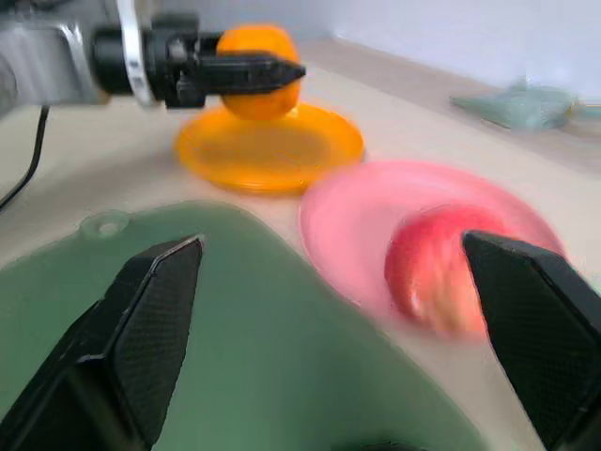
Give me the depth of the point at x=89, y=253. 27.4 centimetres
For the log: distance between the point at x=69, y=210 and the point at x=145, y=295? 29.9 centimetres
Need the closer of the point at x=515, y=280 and the point at x=455, y=272 to the camera. the point at x=515, y=280
